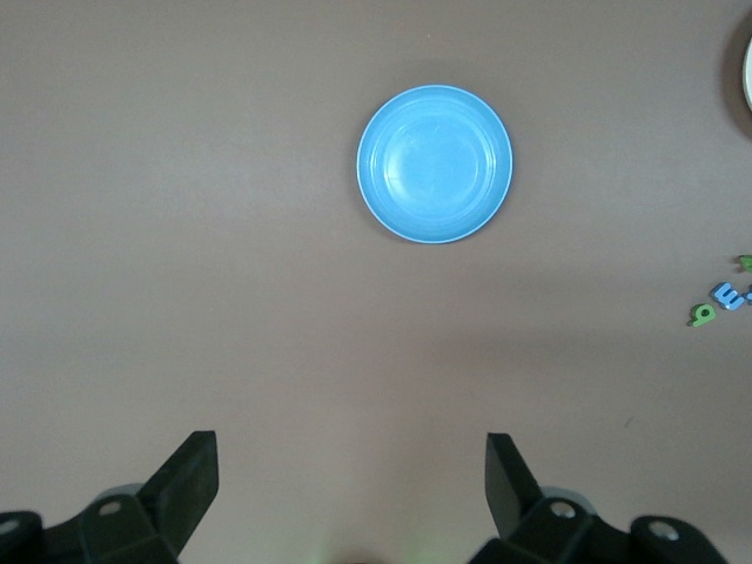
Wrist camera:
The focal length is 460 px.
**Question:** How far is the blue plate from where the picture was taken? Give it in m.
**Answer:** 0.604

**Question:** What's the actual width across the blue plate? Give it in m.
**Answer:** 0.201

